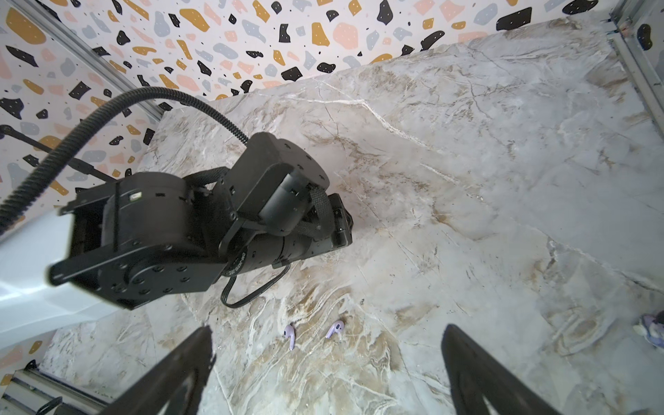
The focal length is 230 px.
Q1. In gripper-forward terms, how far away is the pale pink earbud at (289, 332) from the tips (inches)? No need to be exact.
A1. 7 inches more.

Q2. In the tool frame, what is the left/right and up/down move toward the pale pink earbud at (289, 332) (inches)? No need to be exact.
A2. It's 2 inches to the left and 9 inches down.

